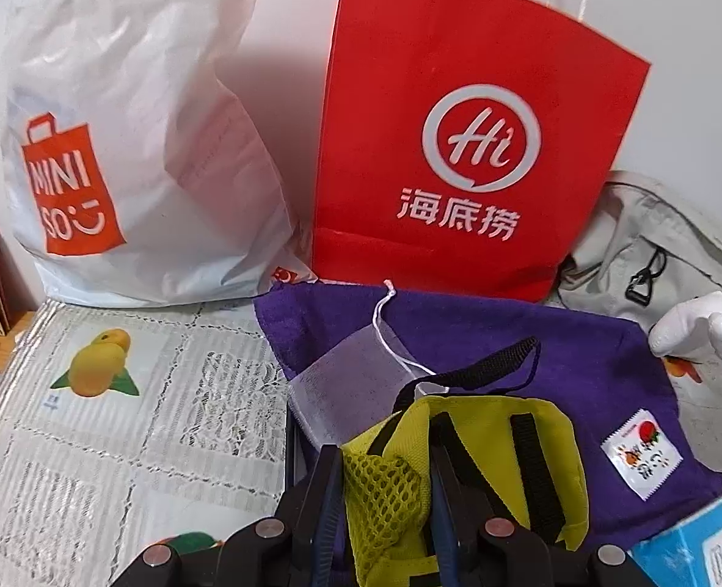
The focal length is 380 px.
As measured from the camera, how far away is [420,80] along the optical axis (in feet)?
0.73

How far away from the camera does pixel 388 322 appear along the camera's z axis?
28.1 centimetres

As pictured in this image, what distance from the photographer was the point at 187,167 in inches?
7.65

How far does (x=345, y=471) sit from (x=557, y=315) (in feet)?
0.89

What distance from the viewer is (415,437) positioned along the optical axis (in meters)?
0.11

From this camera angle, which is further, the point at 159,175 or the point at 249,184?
the point at 249,184

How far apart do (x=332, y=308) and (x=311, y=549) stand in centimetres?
21.2

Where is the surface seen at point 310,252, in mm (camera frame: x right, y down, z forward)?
(-45, -37, 335)

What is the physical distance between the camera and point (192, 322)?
11.03 inches

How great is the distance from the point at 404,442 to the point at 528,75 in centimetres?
24.4

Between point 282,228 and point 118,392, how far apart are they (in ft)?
0.60

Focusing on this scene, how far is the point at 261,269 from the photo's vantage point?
0.29 metres

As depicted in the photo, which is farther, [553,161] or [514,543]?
[553,161]

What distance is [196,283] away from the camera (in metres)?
0.26

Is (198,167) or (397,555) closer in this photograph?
(397,555)

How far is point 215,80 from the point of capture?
0.19 metres

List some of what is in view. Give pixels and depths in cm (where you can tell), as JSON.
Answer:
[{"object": "blue box", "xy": [700, 566]}, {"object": "red paper bag", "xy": [467, 138], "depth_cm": 24.4}, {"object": "purple towel", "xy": [509, 333]}, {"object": "white Miniso plastic bag", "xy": [126, 138], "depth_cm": 16.3}, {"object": "fruit-print bedcover", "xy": [101, 425], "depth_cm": 20.2}, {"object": "small sheer drawstring bag", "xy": [351, 383], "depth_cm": 22.9}]

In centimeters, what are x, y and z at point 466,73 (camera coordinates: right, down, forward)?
(6.6, -15.1, 21.4)
